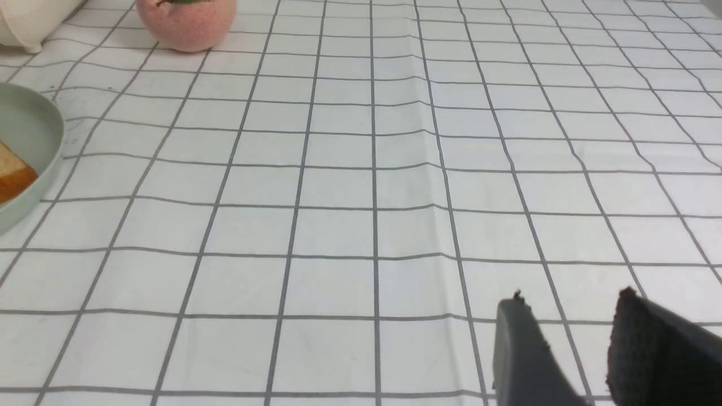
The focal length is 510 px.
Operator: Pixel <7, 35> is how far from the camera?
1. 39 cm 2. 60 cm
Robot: 1.
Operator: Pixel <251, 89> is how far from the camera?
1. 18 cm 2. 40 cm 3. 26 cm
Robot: 2.
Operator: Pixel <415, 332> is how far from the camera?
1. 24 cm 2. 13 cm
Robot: 1.
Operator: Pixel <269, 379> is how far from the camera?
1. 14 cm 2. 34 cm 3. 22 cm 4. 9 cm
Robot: 3.
